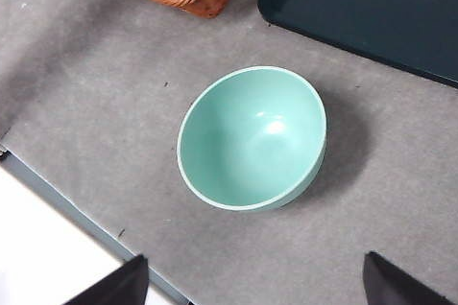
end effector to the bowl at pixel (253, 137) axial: 265 mm.
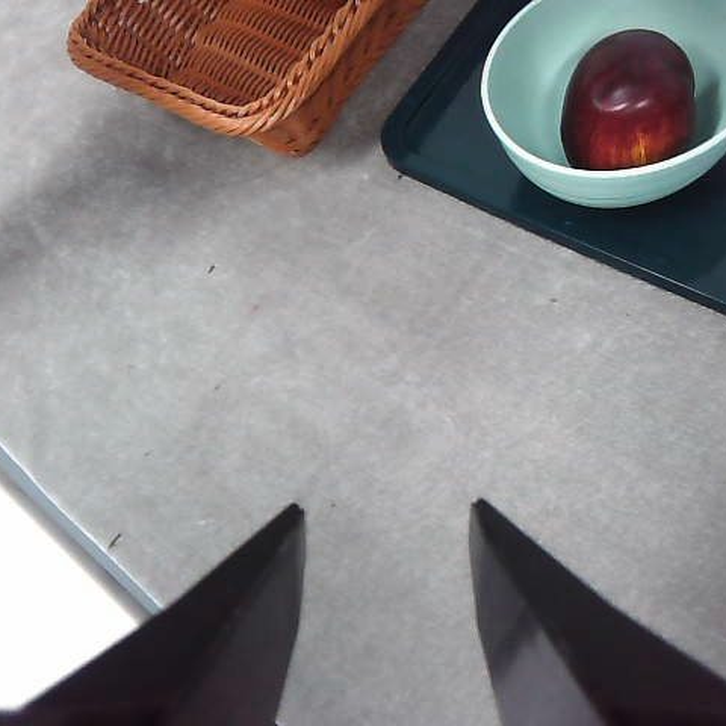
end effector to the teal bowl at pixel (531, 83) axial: 268 mm.
